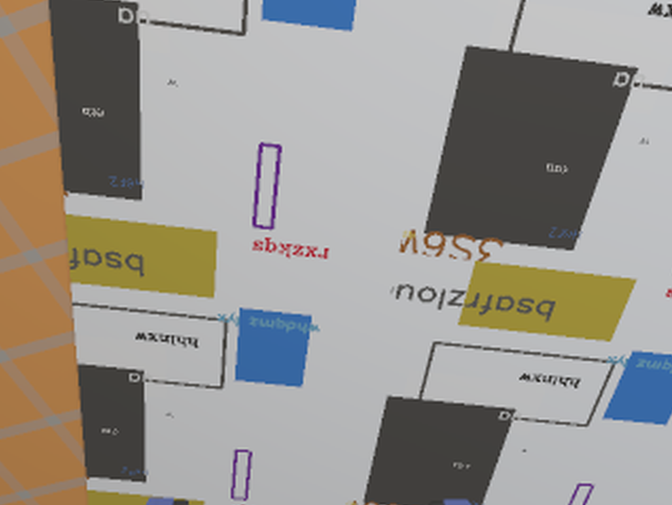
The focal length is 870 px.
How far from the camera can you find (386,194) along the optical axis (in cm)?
19.6

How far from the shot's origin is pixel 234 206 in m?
0.199

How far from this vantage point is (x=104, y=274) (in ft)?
0.695

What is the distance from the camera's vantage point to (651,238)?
201mm

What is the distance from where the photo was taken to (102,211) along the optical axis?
0.658 feet

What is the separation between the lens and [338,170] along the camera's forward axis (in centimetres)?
19.2

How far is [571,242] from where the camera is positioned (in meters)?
0.203

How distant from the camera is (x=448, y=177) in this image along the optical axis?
19.3 centimetres
